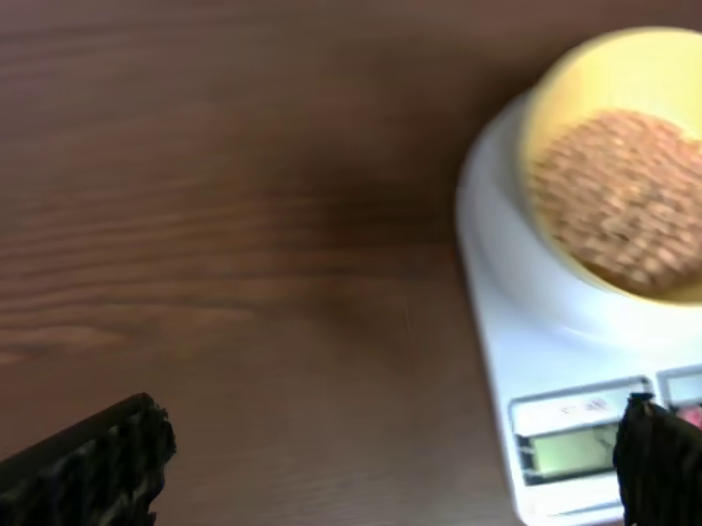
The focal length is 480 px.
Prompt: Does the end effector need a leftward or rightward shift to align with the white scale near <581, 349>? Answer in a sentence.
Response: For alignment with the white scale near <581, 349>, the direction of travel is right.

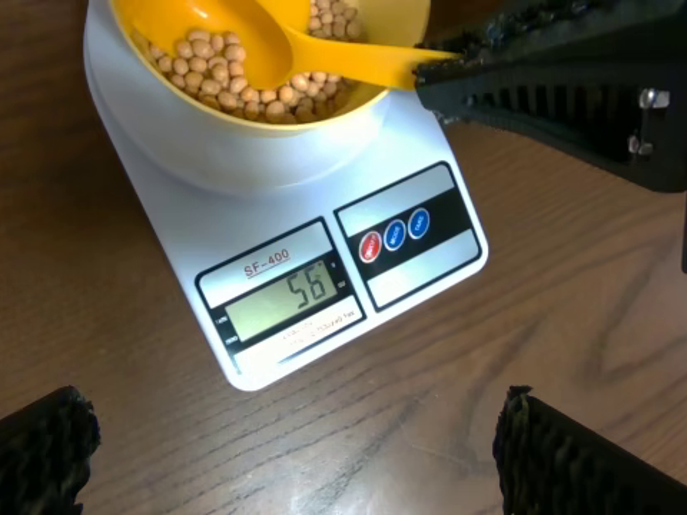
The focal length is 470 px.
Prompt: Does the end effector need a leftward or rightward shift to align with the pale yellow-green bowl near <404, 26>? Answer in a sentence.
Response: For alignment with the pale yellow-green bowl near <404, 26>, the direction of travel is right.

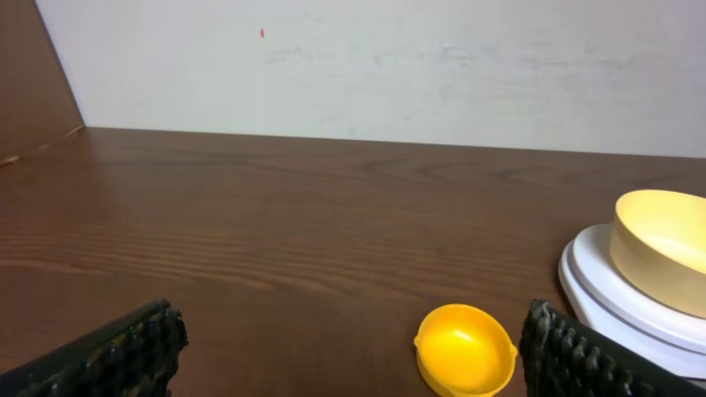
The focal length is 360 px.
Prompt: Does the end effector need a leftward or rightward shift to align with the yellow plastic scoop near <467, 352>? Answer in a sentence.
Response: For alignment with the yellow plastic scoop near <467, 352>, the direction of travel is right.

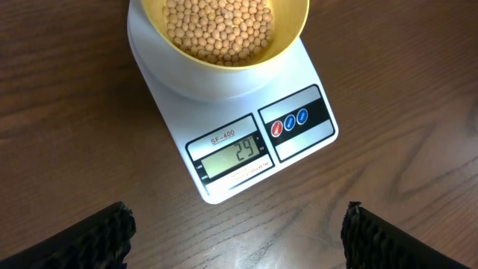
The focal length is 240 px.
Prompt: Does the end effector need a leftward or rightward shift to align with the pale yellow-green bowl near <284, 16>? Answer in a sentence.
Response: For alignment with the pale yellow-green bowl near <284, 16>, the direction of travel is right.

